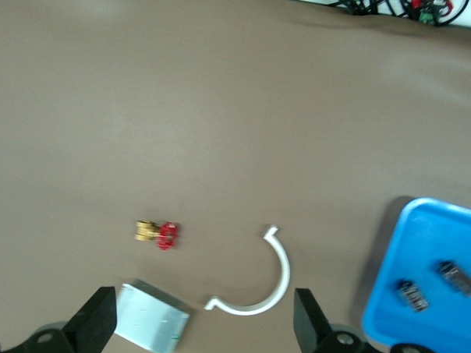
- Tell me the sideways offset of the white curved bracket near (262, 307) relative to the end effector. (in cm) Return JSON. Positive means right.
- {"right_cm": 8.0}
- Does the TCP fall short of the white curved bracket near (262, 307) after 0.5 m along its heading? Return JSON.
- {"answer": false}
